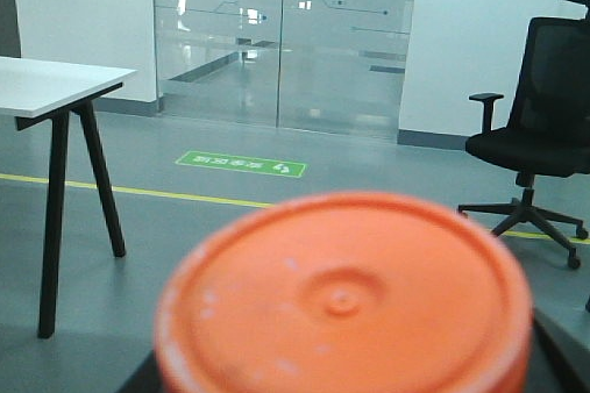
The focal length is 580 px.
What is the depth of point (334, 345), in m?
0.073
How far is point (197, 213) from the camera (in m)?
2.692
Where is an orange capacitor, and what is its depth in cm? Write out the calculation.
Location: (342, 328)
Endpoints: (155, 341), (530, 341)
Apparent size = 530 - 155 = 375 px
Physical size ≈ 4.8 cm
Distance = focal length * physical size / apparent size = 580 * 4.8 / 375 = 7.4 cm
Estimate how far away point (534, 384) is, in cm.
9.1
